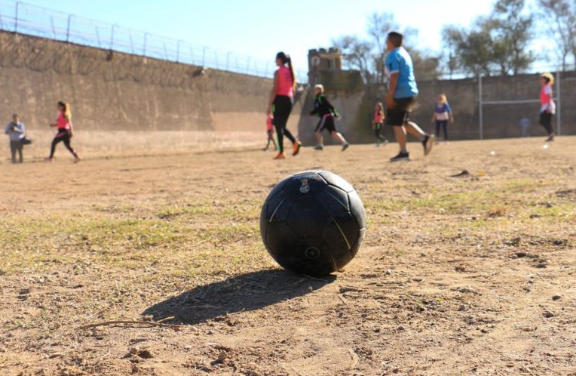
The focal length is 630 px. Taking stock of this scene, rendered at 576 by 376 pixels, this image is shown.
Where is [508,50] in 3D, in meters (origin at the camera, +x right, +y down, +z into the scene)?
(19.05, -11.82, 54.47)

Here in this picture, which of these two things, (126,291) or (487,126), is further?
(487,126)

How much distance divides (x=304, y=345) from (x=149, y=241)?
2.75 m

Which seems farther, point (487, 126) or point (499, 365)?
point (487, 126)

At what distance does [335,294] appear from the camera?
3.44 m

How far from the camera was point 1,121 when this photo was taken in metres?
19.3

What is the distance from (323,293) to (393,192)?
439 centimetres

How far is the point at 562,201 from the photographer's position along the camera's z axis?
6.33m

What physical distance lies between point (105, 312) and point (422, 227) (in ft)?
9.82

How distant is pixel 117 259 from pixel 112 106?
831 inches

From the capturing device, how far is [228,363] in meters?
2.54

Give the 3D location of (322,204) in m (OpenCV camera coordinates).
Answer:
(0.20, 0.09, 3.67)

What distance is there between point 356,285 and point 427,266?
0.62 metres

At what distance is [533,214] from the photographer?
18.4ft

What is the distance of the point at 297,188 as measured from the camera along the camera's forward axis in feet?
12.3

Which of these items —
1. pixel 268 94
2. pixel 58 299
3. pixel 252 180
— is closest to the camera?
pixel 58 299

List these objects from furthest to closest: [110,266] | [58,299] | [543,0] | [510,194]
[543,0] > [510,194] > [110,266] > [58,299]

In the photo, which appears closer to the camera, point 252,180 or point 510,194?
point 510,194

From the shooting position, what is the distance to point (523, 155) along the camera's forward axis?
43.4ft

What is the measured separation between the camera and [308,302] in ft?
10.9

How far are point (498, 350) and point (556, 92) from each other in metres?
44.8

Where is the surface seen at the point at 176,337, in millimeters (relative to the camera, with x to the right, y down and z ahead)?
(-504, 675, 2863)

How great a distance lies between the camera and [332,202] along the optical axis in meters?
3.70
